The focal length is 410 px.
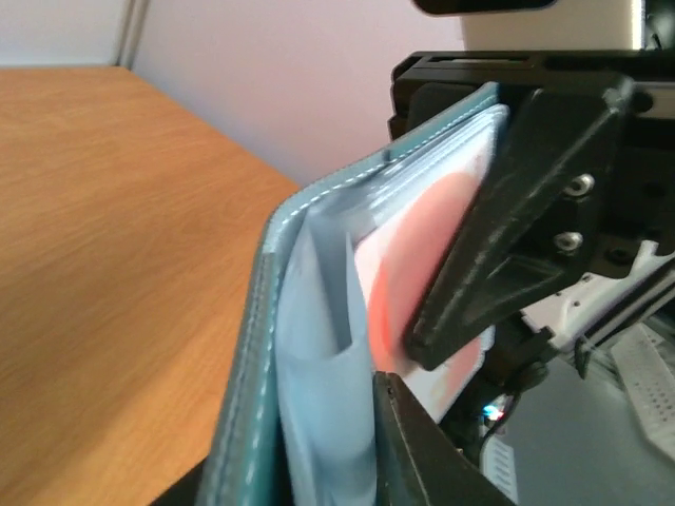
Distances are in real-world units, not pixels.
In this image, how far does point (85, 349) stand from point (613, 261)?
362mm

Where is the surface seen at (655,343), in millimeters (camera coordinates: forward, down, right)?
(834, 190, 655)

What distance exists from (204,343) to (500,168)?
0.352 metres

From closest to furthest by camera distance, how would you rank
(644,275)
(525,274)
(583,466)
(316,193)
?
(316,193), (525,274), (583,466), (644,275)

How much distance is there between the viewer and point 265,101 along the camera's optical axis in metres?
0.740

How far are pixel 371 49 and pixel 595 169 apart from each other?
0.628 metres

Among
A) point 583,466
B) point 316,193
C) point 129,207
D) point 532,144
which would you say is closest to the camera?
point 316,193

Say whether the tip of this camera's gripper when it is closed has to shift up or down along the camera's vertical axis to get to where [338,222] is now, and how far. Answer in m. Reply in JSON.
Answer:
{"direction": "up", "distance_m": 0.039}

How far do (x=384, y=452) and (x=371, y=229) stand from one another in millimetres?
40

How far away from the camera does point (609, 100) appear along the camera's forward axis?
99 mm

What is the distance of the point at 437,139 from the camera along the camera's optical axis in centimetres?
9.7

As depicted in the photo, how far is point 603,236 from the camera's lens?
129 millimetres

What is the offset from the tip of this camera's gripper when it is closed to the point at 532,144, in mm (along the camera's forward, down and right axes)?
(8, -60, 49)

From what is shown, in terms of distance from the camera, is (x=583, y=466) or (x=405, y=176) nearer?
(x=405, y=176)

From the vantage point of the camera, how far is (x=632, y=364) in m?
0.776

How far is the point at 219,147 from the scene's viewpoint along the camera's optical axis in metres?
0.709

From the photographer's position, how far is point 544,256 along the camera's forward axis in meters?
0.129

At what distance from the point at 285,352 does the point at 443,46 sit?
0.674m

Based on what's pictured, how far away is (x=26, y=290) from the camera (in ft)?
1.130

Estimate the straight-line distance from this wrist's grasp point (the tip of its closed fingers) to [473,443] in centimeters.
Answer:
43.6

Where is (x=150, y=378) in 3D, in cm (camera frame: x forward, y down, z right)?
(34.1, 10.7, -15.3)

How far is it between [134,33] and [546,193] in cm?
86.7

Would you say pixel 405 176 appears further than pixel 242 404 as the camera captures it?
Yes

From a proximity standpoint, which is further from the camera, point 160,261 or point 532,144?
point 160,261

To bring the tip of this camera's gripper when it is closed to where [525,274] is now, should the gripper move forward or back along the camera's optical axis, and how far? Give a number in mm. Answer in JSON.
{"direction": "forward", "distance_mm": 31}

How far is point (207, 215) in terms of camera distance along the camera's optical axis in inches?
21.55

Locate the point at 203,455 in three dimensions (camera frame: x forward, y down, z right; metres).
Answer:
(0.317, 0.159, -0.101)
